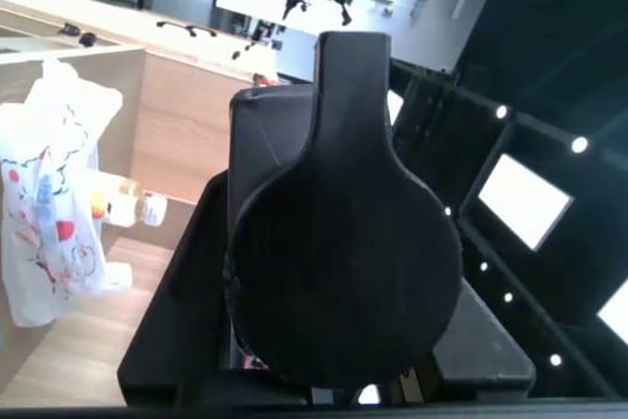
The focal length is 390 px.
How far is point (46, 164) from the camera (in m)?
0.382
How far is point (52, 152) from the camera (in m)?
0.381
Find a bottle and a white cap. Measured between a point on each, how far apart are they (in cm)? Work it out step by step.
Bottle: pixel (125, 205), depth ≈ 47.4 cm
White cap: pixel (154, 210), depth ≈ 48.9 cm
Difference in the image plane ≈ 3.3 cm
Depth difference = 48.9 - 47.4 = 1.5 cm
Distance = sqrt(difference in the image plane^2 + depth difference^2) = sqrt(3.3^2 + 1.5^2) = 3.6 cm
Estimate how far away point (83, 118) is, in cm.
40.0
